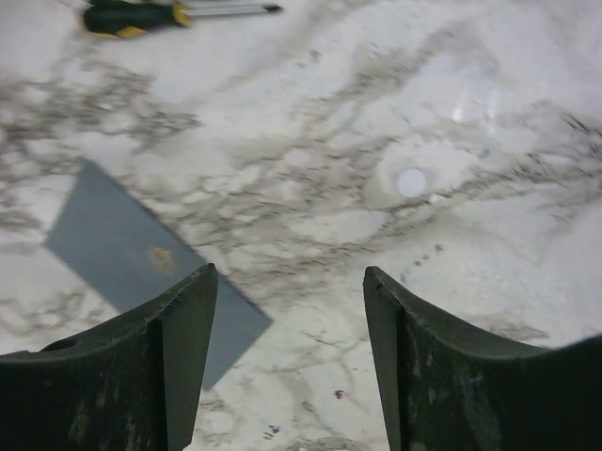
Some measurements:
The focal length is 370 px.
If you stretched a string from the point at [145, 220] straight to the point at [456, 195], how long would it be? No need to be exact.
26 centimetres

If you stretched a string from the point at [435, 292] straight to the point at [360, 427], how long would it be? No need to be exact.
14 centimetres

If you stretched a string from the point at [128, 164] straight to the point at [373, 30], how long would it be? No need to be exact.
23 centimetres

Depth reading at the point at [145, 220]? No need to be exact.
33 centimetres

